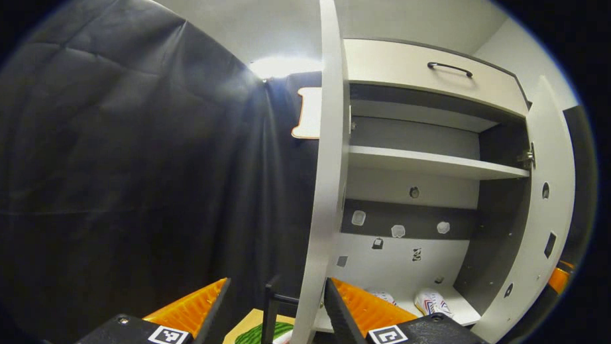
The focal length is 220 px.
Q: What distance is the surface at (244, 109) from the camera at (centimetres)? Roughly is fine. Number only.
A: 82
Q: How far does the surface at (185, 285) sit from the surface at (413, 50) (centimetres)? Roughly is fine. Number only.
A: 100
Q: Tell me how far into the scene the surface at (297, 223) sits, measured from the camera. [centimetres] Roughly is fine. Number only.
A: 91
Q: Given the surface at (180, 243) and the surface at (423, 91), return the one closer to the camera.
A: surface at (423, 91)
Q: Now find how far the surface at (221, 202) is from the surface at (423, 91). [centimetres] Roughly is fine. Number only.
A: 72
Q: How far does the surface at (185, 285) lie from the point of view of this shot (centimetres)? Roughly is fine. Number only.
A: 52
Q: Tell me which of the surface at (221, 202) and the surface at (413, 50) sits nearer to the lens.
A: surface at (413, 50)
